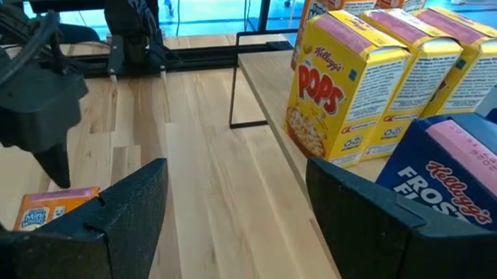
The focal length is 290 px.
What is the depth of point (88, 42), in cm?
76.1
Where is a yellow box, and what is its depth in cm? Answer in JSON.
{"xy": [350, 62], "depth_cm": 20.7}
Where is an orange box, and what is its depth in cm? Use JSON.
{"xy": [45, 206], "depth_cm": 26.2}
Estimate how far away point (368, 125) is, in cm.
24.2
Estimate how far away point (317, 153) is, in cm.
26.6
